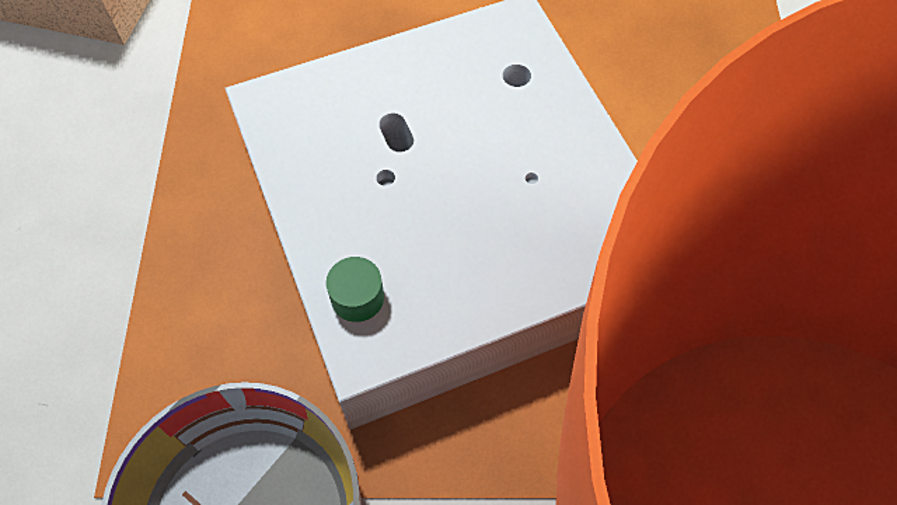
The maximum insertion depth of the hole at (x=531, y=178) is 3 millimetres.
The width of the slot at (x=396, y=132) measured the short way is 10 millimetres.
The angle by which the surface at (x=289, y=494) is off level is 0 deg.
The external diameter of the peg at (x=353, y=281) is 18 millimetres.
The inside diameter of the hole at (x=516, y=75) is 11 millimetres.
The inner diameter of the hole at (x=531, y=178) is 5 millimetres.
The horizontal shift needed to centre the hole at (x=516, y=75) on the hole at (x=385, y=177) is 69 millimetres.
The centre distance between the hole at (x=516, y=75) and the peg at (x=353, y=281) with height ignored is 111 millimetres.
